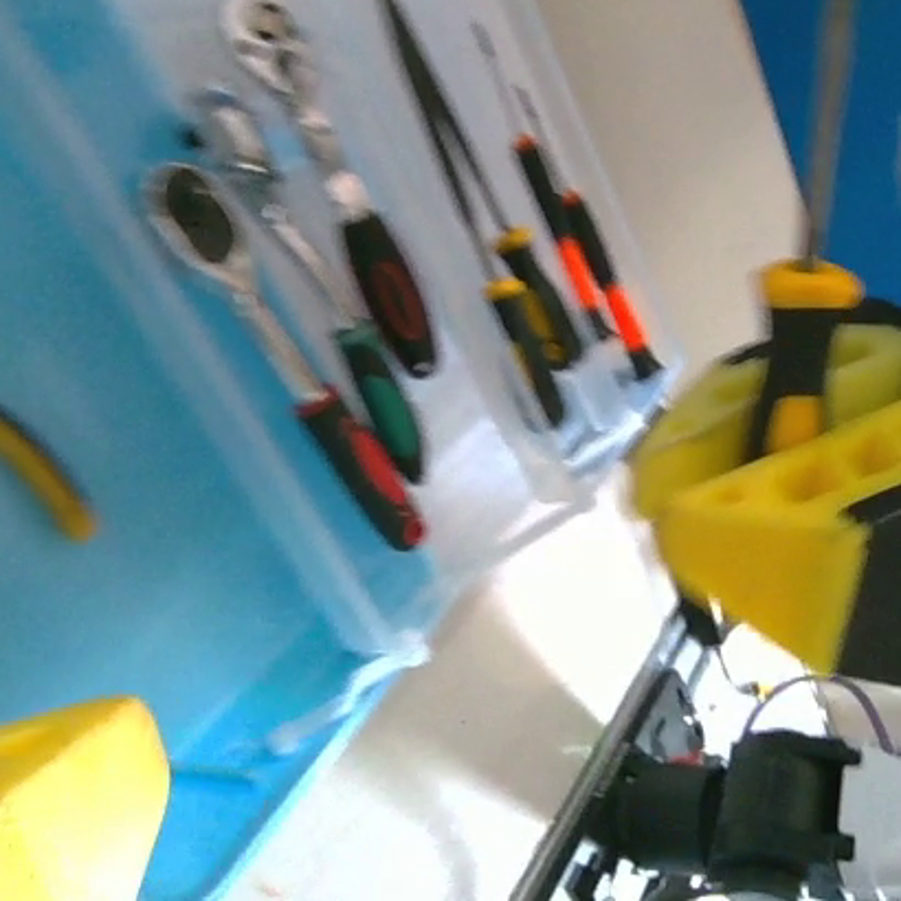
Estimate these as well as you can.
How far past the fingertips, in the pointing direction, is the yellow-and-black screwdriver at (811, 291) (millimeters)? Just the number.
78

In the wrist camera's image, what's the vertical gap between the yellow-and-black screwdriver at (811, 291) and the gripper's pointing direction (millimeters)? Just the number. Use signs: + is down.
-27

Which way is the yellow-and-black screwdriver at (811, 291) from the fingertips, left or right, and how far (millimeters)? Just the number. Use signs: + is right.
+38

